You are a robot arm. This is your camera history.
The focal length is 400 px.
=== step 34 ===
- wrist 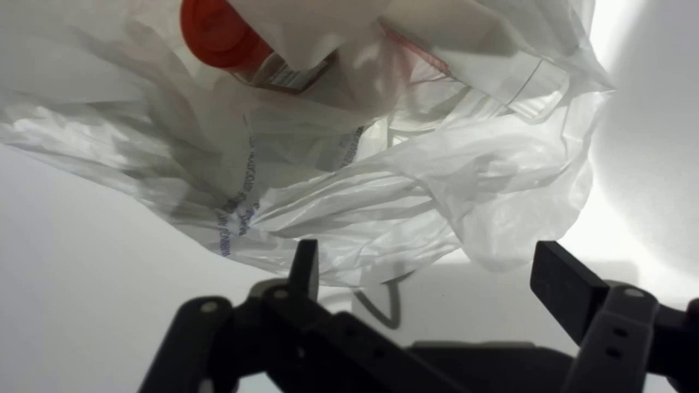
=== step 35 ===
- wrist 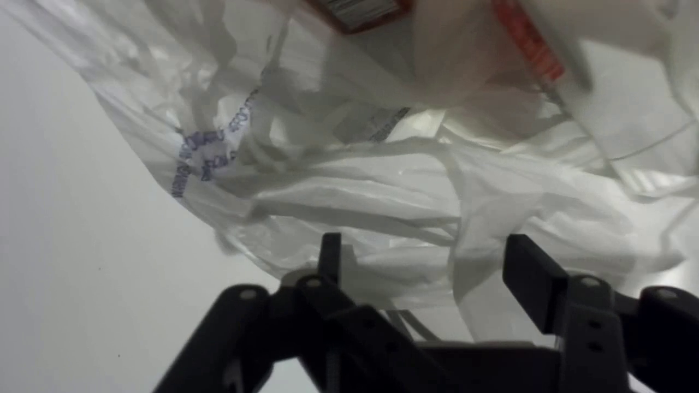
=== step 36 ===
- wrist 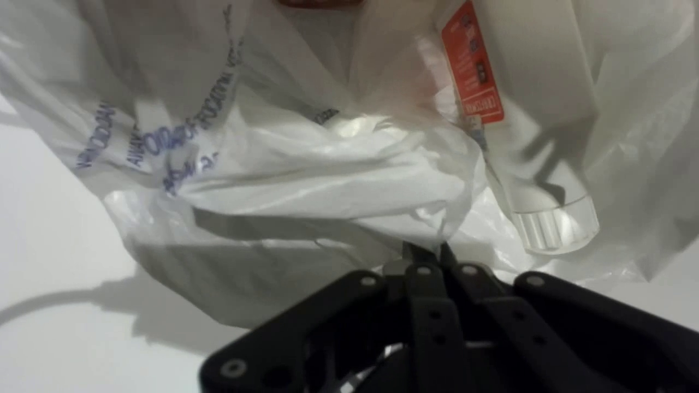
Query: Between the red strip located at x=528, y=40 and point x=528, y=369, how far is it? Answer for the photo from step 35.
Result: 131mm
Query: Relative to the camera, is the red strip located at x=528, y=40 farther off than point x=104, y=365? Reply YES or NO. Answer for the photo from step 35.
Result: NO
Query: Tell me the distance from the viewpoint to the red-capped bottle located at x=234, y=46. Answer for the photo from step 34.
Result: 193mm
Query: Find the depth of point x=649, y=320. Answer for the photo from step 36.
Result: 102mm
